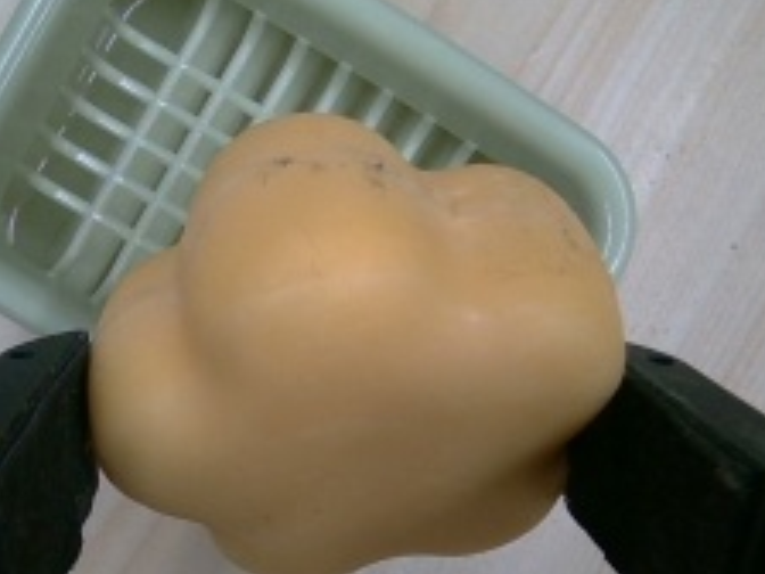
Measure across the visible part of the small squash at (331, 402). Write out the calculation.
Physical span ≈ 5.4 cm
Opposite edges: (246, 568), (449, 173)
Span in the image = sqrt((449 - 246)^2 + (568 - 173)^2) = 444 px
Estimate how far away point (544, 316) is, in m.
0.075
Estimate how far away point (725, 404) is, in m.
0.081
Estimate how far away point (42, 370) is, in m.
0.088
